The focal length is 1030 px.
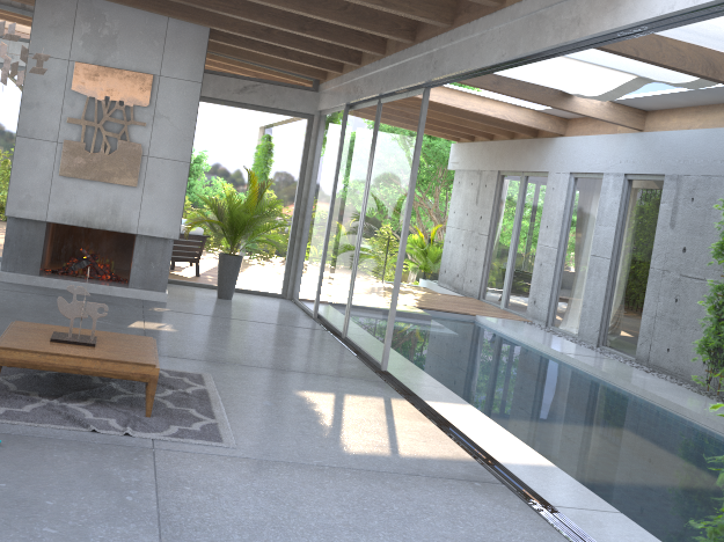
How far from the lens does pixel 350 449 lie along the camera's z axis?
6.65 m

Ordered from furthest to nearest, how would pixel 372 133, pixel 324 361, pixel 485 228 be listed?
pixel 485 228 > pixel 372 133 > pixel 324 361

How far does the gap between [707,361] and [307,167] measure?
603cm

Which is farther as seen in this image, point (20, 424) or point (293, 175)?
point (293, 175)

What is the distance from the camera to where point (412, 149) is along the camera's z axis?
32.3 ft

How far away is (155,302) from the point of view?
1217 centimetres

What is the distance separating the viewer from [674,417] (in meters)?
10.3

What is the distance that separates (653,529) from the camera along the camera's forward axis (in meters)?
6.19

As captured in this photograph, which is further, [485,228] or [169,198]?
[485,228]

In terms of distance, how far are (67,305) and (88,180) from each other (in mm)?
5375

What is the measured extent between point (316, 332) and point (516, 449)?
15.3 ft

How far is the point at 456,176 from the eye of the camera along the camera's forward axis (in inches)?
858

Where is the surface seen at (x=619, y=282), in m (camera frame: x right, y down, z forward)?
(3.56, 0.15, 14.44)

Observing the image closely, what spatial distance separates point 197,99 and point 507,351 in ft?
16.6

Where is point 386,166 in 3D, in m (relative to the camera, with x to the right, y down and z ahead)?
(0.25, -1.10, 10.78)

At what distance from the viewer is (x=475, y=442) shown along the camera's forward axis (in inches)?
292

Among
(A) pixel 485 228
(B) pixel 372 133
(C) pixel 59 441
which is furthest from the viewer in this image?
(A) pixel 485 228

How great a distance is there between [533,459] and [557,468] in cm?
21

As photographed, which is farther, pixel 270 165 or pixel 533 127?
pixel 533 127

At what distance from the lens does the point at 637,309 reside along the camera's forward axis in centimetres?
1385

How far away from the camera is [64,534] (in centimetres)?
439

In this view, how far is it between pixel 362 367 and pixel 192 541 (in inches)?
212

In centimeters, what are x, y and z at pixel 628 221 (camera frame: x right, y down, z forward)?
(369, -69, 1439)
